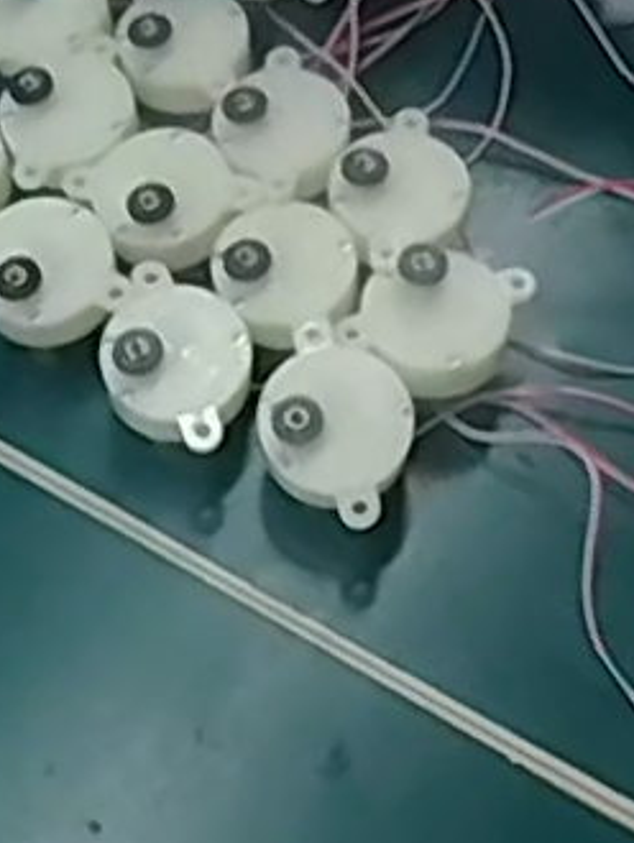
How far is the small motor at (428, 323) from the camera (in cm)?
33.6
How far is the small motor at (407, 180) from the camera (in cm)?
35.3
